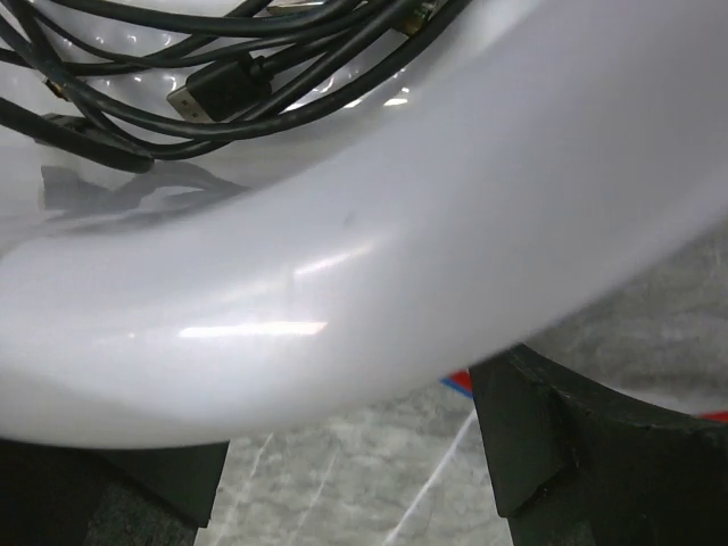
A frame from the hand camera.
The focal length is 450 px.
<question>What's the camera's distance to pixel <662, 363>?</question>
<answer>~163 mm</answer>
<question>What's the camera's distance to pixel <319, 430>?</question>
<answer>~211 mm</answer>
<question>I want to know how far pixel <455, 445> is from the camera.</question>
<answer>~193 mm</answer>
<question>what depth is pixel <272, 27> at</question>
<answer>~147 mm</answer>
<question>Who is nearer to the camera, pixel <621, 317> or pixel <117, 493>?</question>
<answer>pixel <117, 493></answer>
